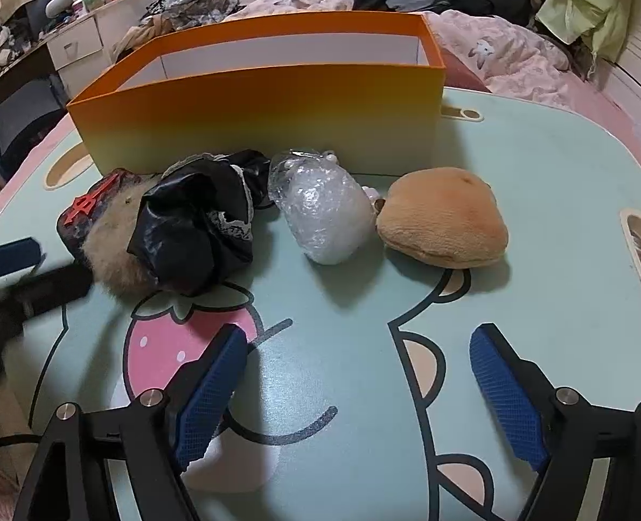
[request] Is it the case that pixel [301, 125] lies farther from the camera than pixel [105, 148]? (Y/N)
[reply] N
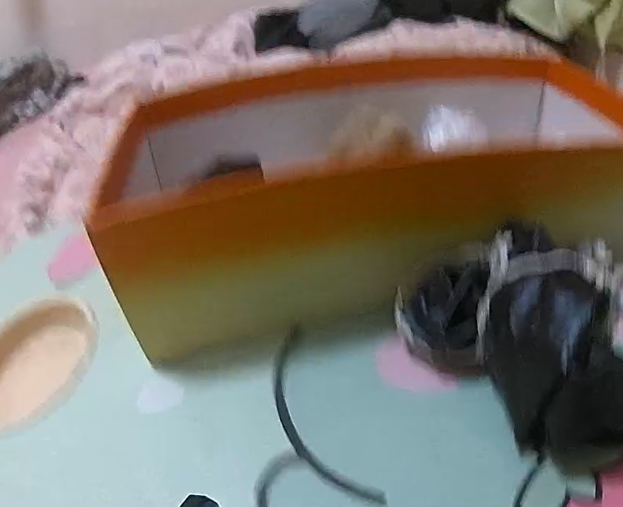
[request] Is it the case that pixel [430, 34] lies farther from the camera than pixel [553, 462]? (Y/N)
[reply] Y
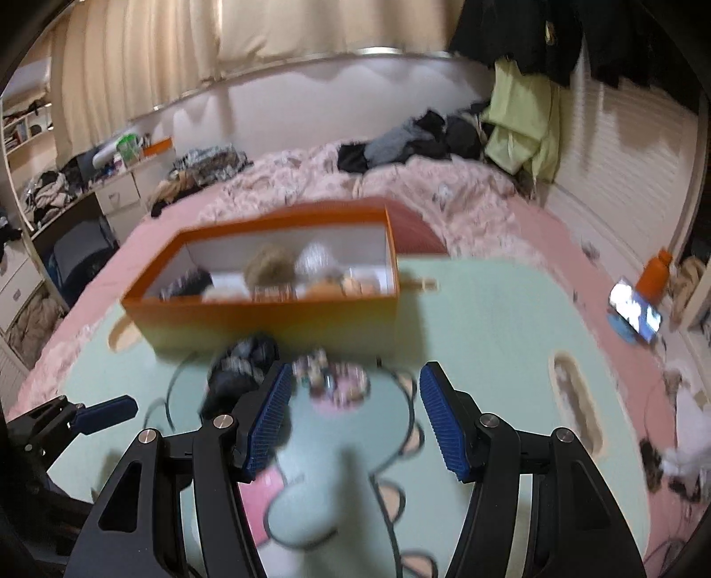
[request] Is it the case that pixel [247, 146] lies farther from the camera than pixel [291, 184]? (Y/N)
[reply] Y
